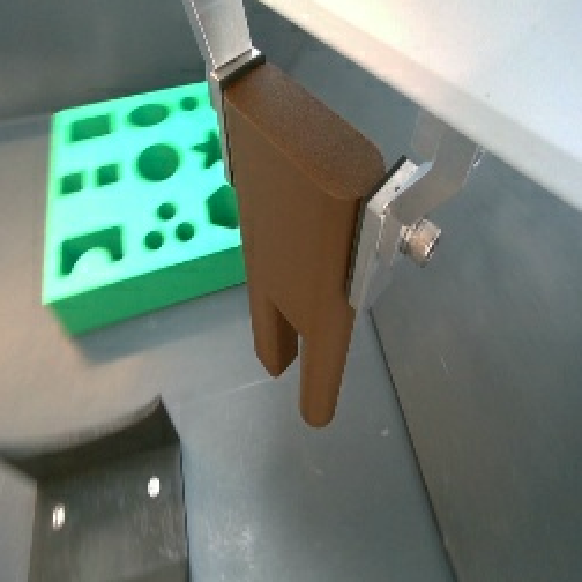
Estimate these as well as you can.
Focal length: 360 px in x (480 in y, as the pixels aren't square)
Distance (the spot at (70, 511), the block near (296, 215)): 292 millimeters
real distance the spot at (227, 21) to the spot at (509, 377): 278 millimeters
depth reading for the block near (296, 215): 124 millimeters
